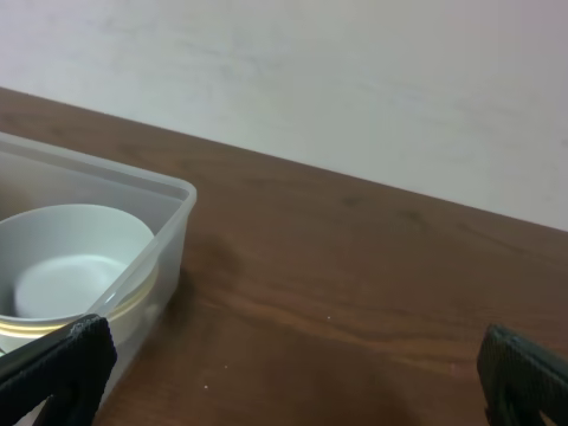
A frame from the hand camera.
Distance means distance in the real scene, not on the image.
The vector from the point at x=52, y=323 to the point at x=47, y=266 has a length of 4.0 inches.
The point at x=454, y=53 lies at a distance from the point at x=20, y=326 of about 20.9 inches.
The z-distance from the camera to the point at x=47, y=266 is 11.9 inches.
The range from the camera to the point at x=52, y=323 is 8.6 inches.
distance from the point at x=541, y=288 to the point at x=346, y=130 is roughly 12.6 inches
From where the picture was taken, the point at x=541, y=288 is about 17.5 inches away.
